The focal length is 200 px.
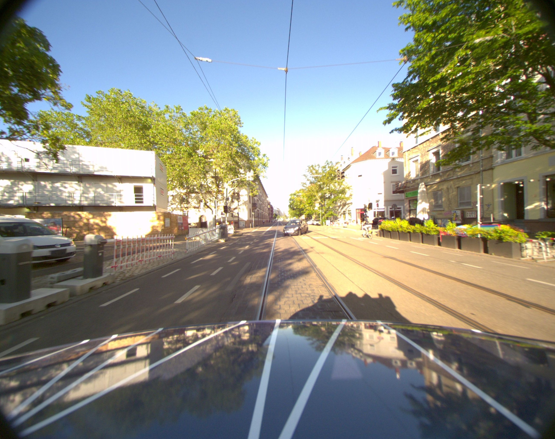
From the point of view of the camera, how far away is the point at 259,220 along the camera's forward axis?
63.0 m

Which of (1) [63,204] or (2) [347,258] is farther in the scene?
(1) [63,204]

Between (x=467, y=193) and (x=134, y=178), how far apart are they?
2936 centimetres

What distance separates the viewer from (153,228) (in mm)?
18692

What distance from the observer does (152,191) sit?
19963mm

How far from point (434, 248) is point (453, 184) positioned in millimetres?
10141

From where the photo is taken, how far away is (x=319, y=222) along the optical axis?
138ft

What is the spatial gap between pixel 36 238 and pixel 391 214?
46637mm

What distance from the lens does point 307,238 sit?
1635 centimetres

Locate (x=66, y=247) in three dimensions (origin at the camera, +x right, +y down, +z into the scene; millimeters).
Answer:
(-7965, 1063, 7396)

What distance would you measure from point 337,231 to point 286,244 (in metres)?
12.1

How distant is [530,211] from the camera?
11.4m

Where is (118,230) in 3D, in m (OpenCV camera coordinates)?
(-14.66, 0.99, 18.06)

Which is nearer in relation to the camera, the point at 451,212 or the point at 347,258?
the point at 347,258

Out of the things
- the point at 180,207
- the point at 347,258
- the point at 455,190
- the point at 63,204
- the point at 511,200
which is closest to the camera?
the point at 347,258

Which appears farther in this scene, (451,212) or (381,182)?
(381,182)

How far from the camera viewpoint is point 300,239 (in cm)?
1554

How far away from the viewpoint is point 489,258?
24.2 feet

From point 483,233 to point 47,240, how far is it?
55.3ft

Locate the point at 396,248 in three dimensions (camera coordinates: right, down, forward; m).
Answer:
(6.08, 1.51, 9.99)

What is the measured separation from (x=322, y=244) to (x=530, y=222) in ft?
39.6

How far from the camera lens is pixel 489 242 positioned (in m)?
7.70

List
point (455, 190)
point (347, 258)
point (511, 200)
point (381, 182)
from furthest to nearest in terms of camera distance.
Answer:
point (381, 182) > point (455, 190) > point (511, 200) > point (347, 258)
